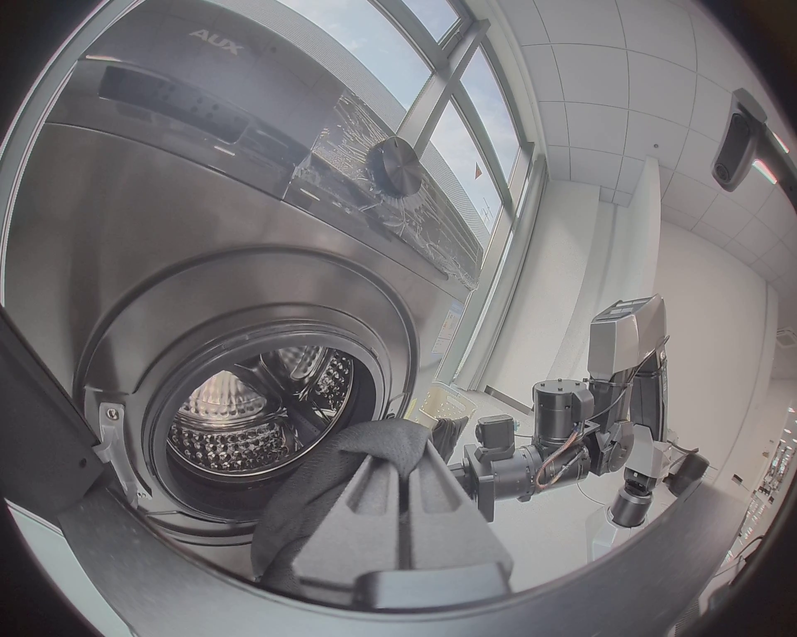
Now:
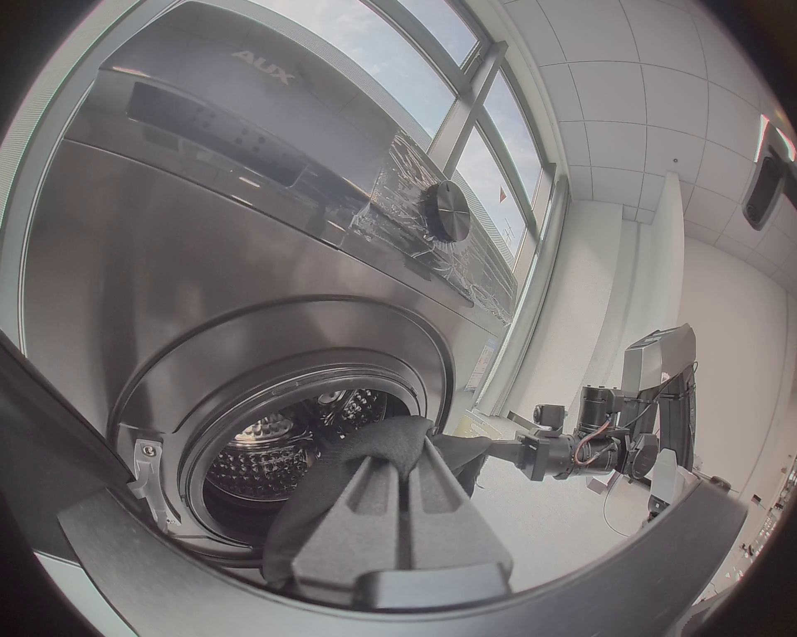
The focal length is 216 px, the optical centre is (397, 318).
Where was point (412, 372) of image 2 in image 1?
[371, 332]
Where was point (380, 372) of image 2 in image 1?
[335, 329]
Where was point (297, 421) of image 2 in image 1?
[270, 398]
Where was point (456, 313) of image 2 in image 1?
[413, 272]
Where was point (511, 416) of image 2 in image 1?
[488, 390]
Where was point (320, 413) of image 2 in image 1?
[293, 388]
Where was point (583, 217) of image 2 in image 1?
[559, 197]
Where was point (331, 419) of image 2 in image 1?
[305, 395]
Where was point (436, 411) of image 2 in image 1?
[403, 377]
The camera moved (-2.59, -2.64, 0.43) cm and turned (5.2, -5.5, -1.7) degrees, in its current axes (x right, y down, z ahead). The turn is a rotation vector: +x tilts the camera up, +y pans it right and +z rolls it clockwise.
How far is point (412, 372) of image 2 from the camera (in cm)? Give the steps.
In image 1: (371, 332)
Lens distortion: small
Corrected for the turn = (371, 332) rotated by (-5.2, 5.5, 1.7) degrees = (391, 351)
Shift in x = 391 − 412 = -21 px
Pixels from centre = 391 − 397 = -6 px
Depth = (focal length × move right − pixels from centre × move ahead) ÷ shift = (216 × (-2.59) − (-6) × 0.43) ÷ (-21) = (-559.44 − (-2.58)) ÷ (-21) = -556.86 ÷ (-21) = 26.5 cm
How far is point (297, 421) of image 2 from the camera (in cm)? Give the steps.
In image 1: (270, 398)
Lens distortion: too large to triangulate
Depth by eye ≈ 51.7 cm
